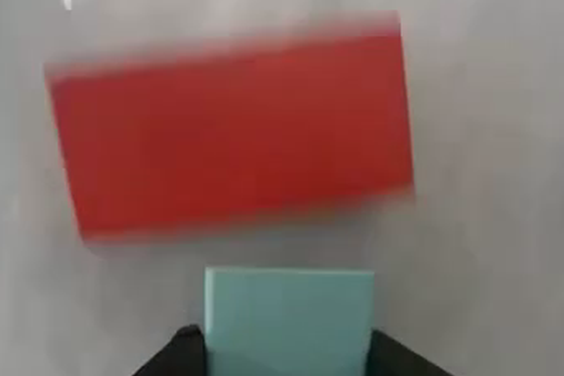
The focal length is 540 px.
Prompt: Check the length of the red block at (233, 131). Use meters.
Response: 0.060 meters

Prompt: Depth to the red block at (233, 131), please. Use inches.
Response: 3.6 inches

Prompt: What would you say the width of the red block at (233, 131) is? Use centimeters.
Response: 3.0 centimeters

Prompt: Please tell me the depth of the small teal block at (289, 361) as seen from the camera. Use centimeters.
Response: 9.7 centimeters

